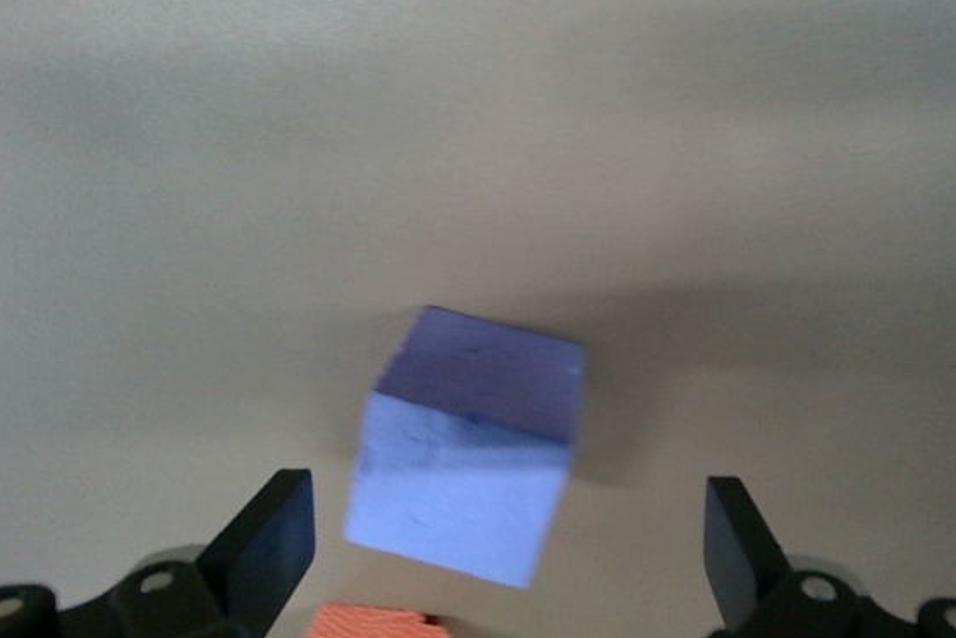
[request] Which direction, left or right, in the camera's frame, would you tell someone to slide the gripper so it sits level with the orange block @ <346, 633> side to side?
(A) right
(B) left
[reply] (B) left
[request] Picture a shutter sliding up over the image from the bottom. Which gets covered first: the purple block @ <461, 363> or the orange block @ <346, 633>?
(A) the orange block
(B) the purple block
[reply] (A) the orange block
